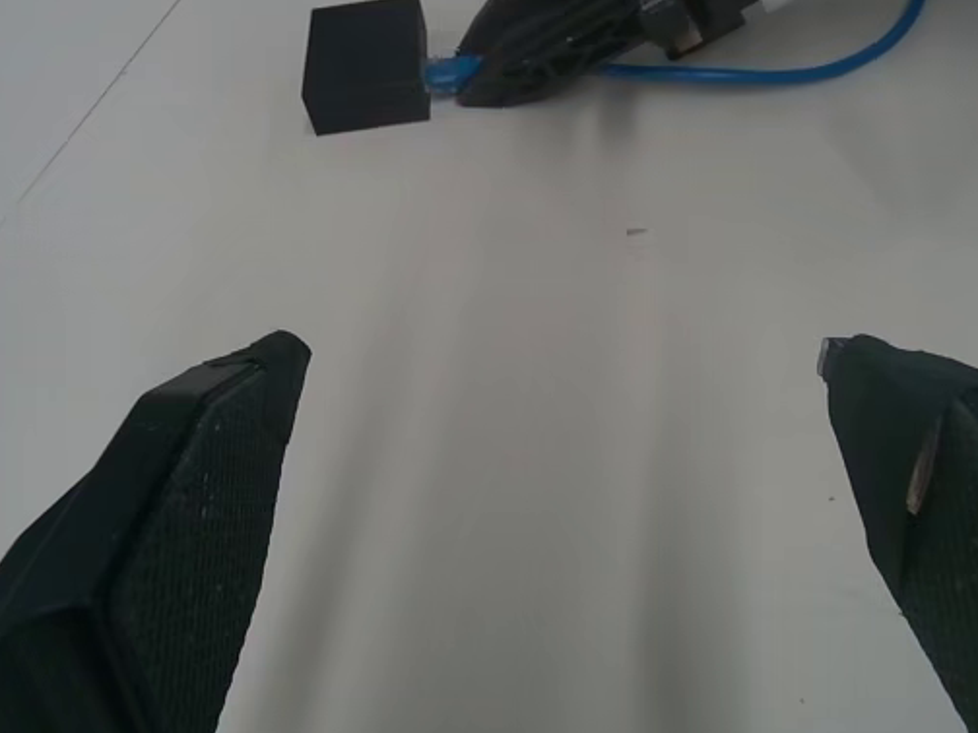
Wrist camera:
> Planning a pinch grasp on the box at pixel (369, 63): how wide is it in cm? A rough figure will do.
5
